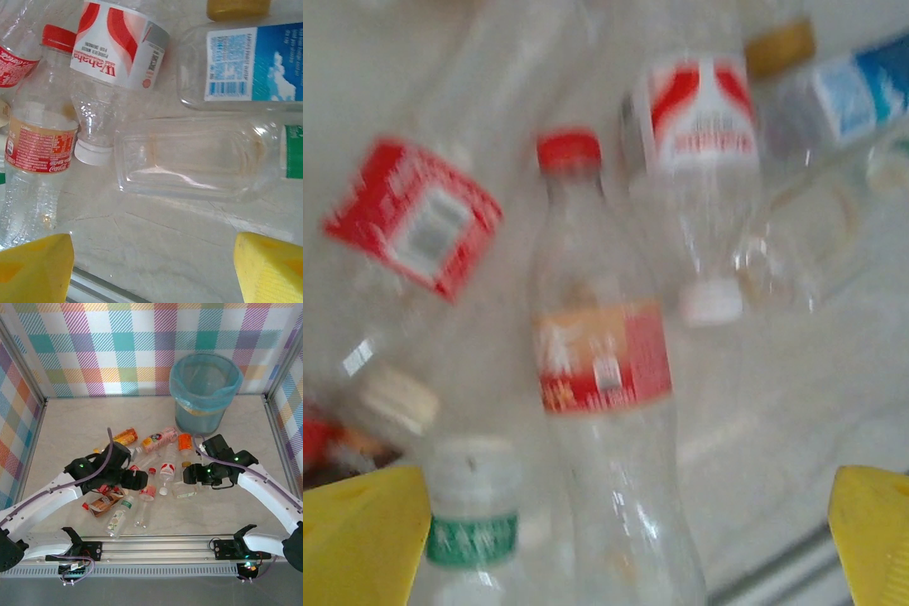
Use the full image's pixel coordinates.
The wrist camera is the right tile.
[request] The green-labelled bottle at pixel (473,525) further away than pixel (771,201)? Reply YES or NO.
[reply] NO.
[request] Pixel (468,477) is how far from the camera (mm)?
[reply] About 208mm.
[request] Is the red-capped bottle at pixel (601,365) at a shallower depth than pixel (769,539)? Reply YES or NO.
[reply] YES.
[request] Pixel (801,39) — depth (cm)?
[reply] About 27.1cm.
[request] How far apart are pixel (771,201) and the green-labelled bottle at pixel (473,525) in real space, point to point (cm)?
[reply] About 24.3cm.
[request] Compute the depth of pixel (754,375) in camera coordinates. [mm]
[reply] About 295mm.
